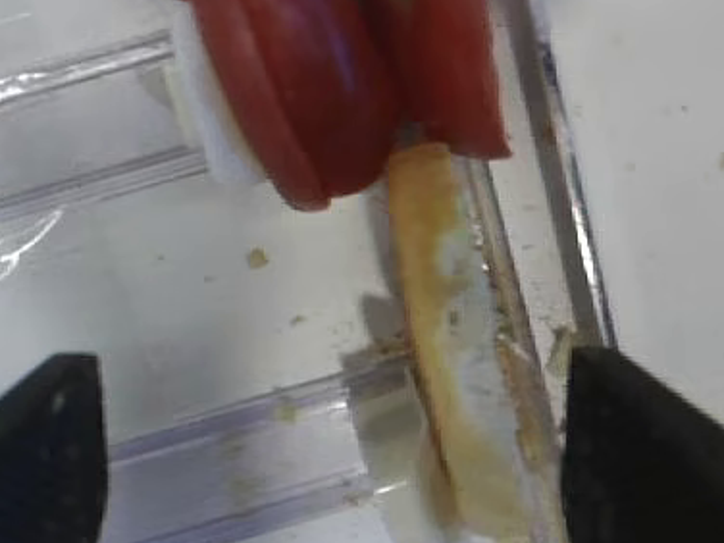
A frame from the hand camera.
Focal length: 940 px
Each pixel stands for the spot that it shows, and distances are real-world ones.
The estimated distance from the spot at x=609, y=77 to the spot at x=574, y=466 is 14.9 cm.
In camera coordinates, the spot at x=574, y=466 has a depth of 11.7 cm.
The spot at x=18, y=156 sits 23.6 cm from the camera.
The spot at x=378, y=41 has a depth from the camera of 19.6 cm.
